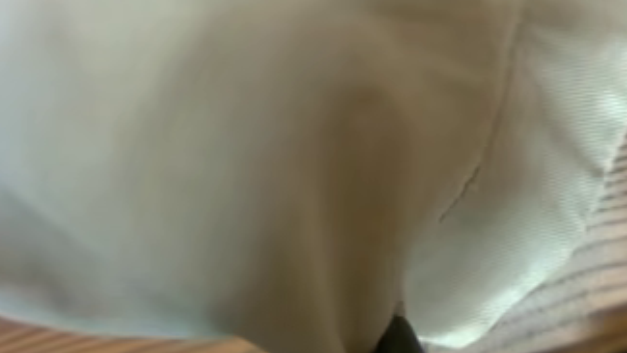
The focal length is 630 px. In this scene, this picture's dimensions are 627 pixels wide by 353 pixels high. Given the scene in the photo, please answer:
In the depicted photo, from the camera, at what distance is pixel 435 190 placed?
199 millimetres

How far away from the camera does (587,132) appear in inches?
7.31

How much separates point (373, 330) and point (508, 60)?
120 mm

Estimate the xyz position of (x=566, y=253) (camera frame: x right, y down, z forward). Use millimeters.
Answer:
(84, 26, 206)

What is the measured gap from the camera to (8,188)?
0.212m

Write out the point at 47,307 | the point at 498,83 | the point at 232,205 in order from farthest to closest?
the point at 47,307
the point at 232,205
the point at 498,83

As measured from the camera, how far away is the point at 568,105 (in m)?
0.183

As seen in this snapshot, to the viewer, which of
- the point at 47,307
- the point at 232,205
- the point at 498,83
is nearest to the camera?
the point at 498,83

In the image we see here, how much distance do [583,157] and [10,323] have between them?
212 millimetres

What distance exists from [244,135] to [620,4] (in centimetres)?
12.0

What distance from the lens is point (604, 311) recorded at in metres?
0.216

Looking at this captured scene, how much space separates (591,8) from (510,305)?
3.97 inches

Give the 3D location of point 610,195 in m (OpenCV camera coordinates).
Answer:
(0.096, 0.006, 0.197)

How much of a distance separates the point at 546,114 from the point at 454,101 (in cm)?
2.8

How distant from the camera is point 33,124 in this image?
204 mm

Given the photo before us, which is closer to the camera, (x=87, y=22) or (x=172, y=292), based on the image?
(x=87, y=22)

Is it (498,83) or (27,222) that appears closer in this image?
(498,83)

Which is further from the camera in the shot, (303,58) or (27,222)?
(27,222)

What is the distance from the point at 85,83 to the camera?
0.650 feet

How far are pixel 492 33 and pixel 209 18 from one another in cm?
8.5

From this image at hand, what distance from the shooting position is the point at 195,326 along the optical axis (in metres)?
0.228

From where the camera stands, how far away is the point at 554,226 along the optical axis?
0.199 m

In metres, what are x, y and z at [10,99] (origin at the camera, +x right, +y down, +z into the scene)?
(-0.095, -0.025, 0.200)
